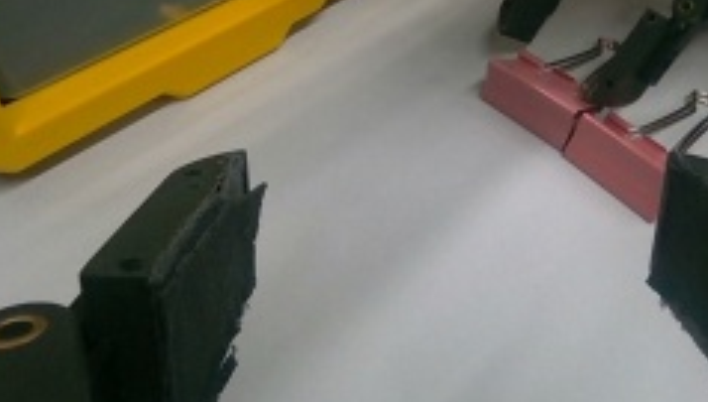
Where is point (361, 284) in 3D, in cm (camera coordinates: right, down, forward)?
(0.3, 2.7, 21.1)

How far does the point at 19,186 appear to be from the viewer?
238 millimetres

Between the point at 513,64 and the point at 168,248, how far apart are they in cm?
20.6

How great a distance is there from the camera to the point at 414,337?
19.9 cm

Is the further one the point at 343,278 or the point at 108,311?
the point at 343,278

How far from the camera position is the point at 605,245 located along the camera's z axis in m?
0.219

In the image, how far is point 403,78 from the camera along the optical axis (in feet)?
0.900

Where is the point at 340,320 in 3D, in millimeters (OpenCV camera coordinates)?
(-4, 36, 203)

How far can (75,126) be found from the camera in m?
0.236

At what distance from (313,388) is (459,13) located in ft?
0.639

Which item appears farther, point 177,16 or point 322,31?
point 322,31

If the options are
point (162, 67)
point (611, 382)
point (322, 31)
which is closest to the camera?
point (611, 382)

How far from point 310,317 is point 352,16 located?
0.159 m

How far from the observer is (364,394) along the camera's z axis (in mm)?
188

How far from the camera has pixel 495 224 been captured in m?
0.225

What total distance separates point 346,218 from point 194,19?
0.105m

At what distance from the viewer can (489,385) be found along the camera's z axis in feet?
0.619

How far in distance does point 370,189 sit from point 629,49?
0.106 meters

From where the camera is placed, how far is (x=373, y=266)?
0.706 ft

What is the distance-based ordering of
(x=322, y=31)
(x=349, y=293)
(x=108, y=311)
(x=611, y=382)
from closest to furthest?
(x=108, y=311) < (x=611, y=382) < (x=349, y=293) < (x=322, y=31)

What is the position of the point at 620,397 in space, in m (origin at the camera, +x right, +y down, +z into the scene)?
(0.077, 0.057, 0.185)

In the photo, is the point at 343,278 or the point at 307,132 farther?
the point at 307,132
